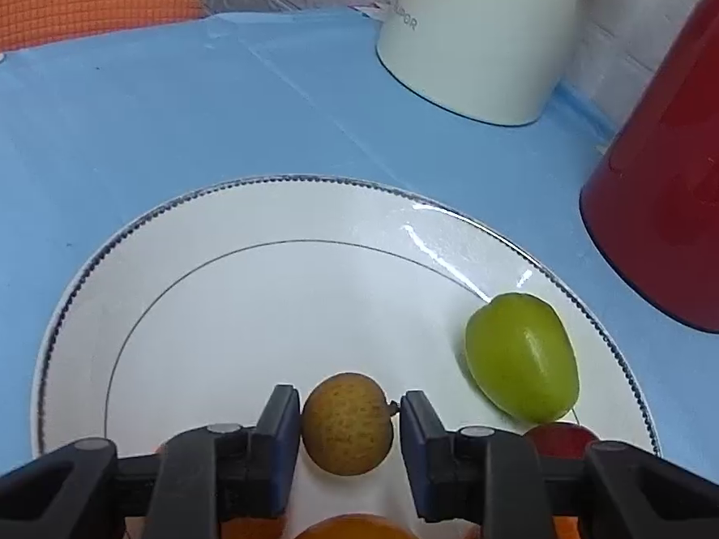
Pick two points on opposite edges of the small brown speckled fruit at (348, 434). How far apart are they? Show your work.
True span ≈ 2.7 cm
Edges: (348, 373), (348, 476)
Span in pixels = 476 - 373 = 103 px
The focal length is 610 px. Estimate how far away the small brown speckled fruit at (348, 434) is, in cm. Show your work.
Depth = focal length · true span / span in pixels = 610 · 2.7 / 103 = 16.0 cm
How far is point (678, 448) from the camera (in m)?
0.232
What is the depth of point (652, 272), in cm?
29.4
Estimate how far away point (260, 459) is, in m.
0.109
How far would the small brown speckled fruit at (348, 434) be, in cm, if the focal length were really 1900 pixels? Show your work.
Depth = focal length · true span / span in pixels = 1900 · 2.7 / 103 = 49.8 cm
